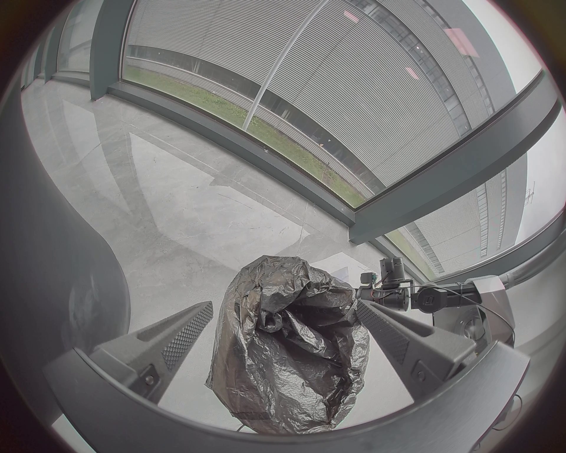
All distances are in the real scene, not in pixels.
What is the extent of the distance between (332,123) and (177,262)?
58.4 cm

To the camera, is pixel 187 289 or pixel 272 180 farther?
pixel 272 180

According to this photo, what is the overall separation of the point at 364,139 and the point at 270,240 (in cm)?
45.3

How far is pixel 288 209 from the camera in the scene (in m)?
0.508

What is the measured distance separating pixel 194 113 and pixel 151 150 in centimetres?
21.0

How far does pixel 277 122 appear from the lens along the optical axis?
17.85 inches

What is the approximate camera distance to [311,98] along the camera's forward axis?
0.369 metres

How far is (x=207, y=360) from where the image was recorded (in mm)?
248

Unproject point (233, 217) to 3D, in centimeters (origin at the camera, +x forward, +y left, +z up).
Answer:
(39.3, 13.3, 2.6)

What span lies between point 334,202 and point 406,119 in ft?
1.314

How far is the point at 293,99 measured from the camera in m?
0.382

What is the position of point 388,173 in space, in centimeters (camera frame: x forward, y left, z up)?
(49.8, -40.6, 20.9)

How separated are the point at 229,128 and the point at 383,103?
0.508 meters

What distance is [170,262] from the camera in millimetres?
283

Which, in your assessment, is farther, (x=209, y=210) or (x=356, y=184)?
(x=356, y=184)

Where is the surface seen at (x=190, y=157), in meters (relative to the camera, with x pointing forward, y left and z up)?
(0.383, 0.272, 0.206)

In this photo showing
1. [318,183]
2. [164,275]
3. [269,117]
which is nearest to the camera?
[164,275]

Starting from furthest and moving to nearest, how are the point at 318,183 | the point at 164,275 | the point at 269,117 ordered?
the point at 318,183 > the point at 269,117 > the point at 164,275

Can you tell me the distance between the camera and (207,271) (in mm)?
327

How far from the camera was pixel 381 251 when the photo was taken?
0.758 meters

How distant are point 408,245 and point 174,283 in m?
1.212

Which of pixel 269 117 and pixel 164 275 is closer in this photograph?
pixel 164 275

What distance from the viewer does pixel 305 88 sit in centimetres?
34.8
